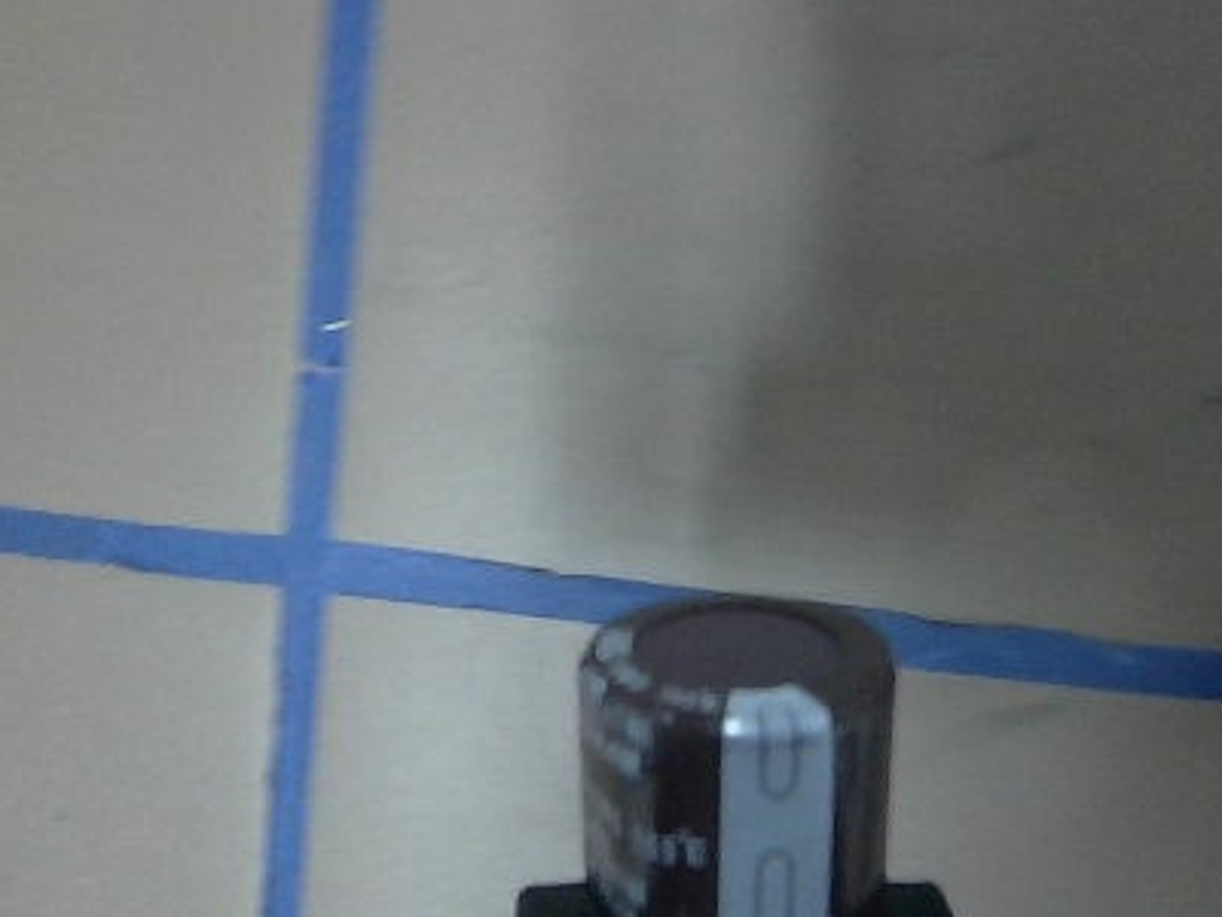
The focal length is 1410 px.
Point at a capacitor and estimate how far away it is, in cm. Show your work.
Position in the image: (734, 713)
Opposite edges: (594, 895), (878, 895)
Size in the image = 878 − 594 = 284 px
Physical size ≈ 2.8 cm
Distance from the camera = focal length × physical size / size in the image = 1410 × 2.8 / 284 = 13.9 cm
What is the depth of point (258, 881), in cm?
28.3
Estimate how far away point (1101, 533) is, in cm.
25.7
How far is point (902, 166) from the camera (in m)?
0.250
